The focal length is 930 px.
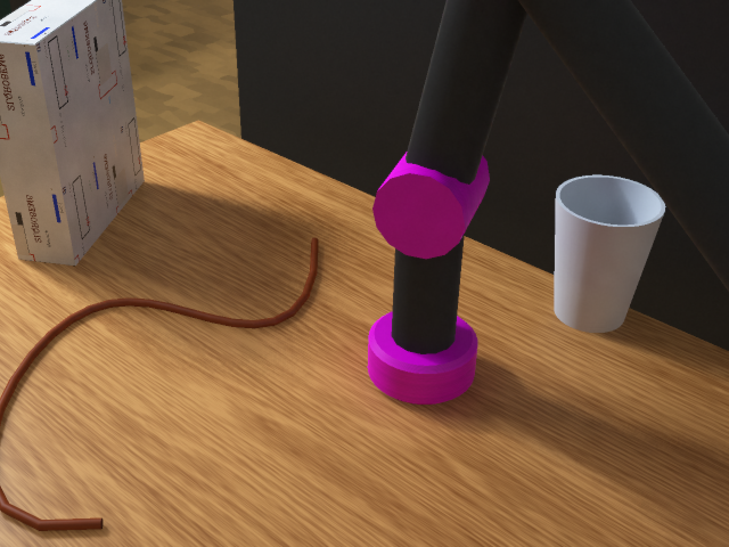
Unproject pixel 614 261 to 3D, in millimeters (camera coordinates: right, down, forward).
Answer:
(181, -9, 677)

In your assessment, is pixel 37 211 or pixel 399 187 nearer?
pixel 399 187

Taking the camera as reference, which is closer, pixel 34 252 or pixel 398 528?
pixel 398 528

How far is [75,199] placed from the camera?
2.537 ft

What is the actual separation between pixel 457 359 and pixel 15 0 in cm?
233.8

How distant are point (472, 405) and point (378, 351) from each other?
76mm

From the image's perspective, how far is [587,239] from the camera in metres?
0.672

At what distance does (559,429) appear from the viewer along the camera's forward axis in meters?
0.632

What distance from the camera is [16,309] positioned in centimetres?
73.4

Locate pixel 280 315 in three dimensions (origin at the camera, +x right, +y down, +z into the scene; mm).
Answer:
(-65, 32, 724)

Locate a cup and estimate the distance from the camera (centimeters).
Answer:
(601, 250), 67.2 centimeters

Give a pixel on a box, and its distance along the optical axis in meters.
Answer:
[60,122], 0.733 meters

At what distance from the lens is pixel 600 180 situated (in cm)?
72.2

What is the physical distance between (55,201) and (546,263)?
1.469 feet

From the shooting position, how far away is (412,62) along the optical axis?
89.4 centimetres

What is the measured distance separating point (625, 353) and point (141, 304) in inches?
14.86

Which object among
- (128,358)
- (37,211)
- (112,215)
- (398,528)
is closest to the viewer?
(398,528)

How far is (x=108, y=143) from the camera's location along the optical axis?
825 millimetres

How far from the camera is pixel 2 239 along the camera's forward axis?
0.822 meters
